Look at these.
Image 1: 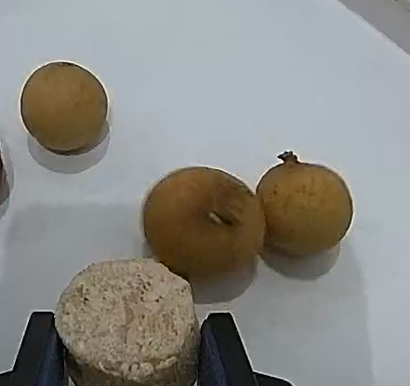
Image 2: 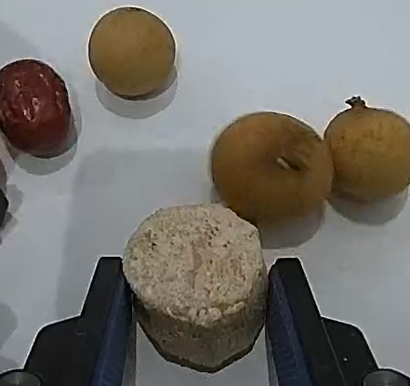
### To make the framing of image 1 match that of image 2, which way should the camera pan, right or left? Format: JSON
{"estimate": "left"}

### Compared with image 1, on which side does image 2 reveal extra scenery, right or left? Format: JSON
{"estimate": "left"}

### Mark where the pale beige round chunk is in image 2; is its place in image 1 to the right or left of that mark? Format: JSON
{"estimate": "left"}

